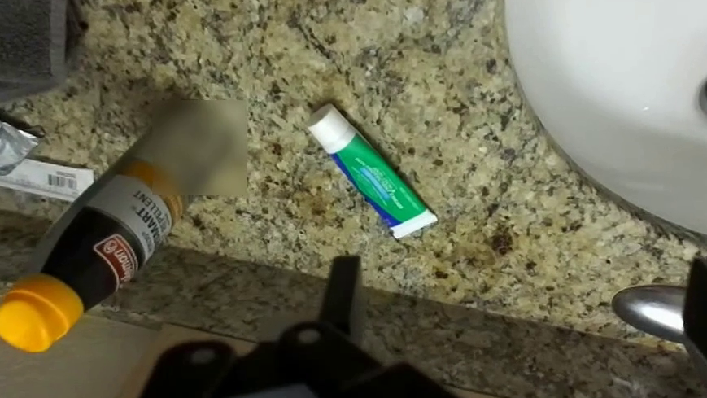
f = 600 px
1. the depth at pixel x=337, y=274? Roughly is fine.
144 mm
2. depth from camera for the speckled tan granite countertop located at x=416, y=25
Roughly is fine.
355 mm
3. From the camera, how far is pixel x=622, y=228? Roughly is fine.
399 mm
